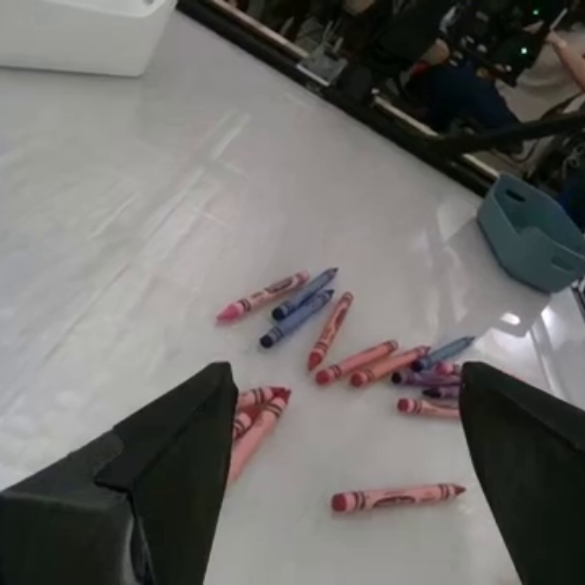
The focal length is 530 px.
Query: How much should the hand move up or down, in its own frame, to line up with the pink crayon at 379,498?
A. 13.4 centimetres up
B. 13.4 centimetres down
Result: B
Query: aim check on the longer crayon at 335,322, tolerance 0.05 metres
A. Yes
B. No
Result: B
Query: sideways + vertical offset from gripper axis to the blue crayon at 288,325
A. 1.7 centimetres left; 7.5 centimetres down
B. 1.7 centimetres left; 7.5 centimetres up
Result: A
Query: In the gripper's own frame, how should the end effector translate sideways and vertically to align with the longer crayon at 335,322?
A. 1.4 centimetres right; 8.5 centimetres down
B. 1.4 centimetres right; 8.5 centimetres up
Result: A
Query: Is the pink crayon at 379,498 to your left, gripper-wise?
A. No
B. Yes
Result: A
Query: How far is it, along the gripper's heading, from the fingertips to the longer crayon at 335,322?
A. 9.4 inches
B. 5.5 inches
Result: A
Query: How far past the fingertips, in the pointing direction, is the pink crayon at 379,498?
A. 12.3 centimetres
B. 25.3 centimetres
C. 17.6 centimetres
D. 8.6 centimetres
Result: A
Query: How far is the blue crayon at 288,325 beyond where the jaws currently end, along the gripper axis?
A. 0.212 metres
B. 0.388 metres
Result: A
